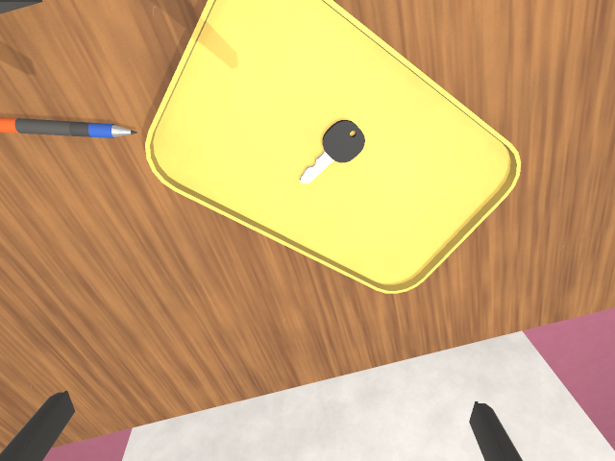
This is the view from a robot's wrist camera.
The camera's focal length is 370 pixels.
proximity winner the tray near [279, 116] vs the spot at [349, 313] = the tray near [279, 116]
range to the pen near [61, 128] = 212 mm
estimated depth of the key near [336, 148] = 234 mm
